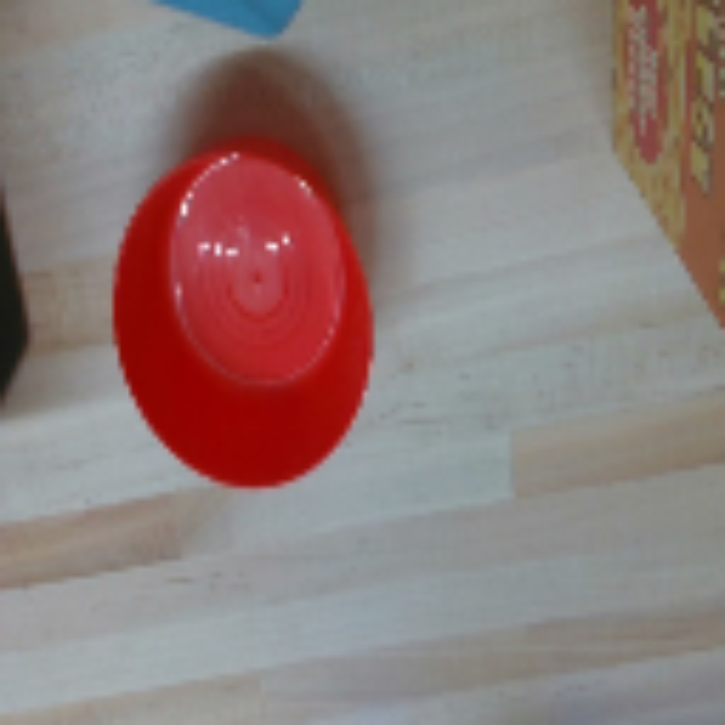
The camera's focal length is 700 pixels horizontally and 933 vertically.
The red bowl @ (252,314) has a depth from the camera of 35.9 cm.
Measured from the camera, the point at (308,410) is 35.9 cm away.
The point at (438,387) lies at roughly 37.6 cm from the camera.
